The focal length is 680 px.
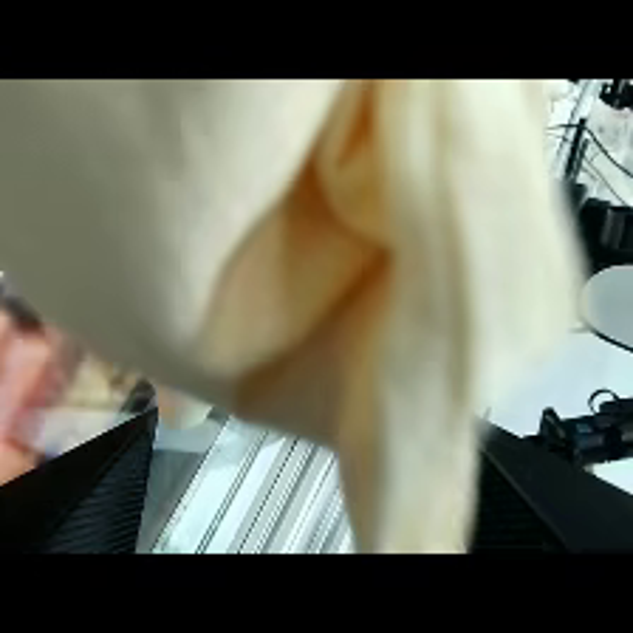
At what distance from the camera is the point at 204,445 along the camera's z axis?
0.872ft
